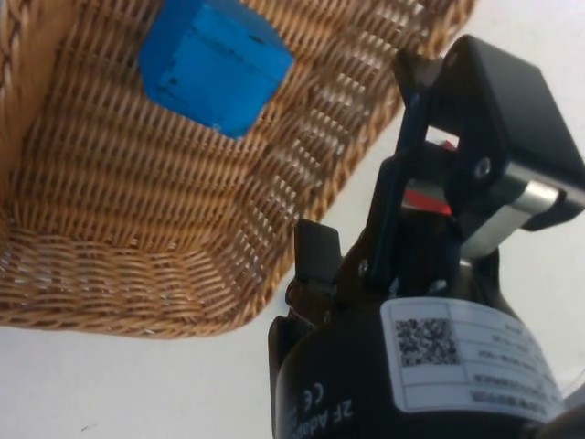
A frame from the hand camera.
the surface at (263, 112) range from camera (centimetres): 34
the surface at (102, 189) range from camera (centimetres): 33
the surface at (45, 265) range from camera (centimetres): 33
the surface at (29, 405) range from camera (centimetres): 45
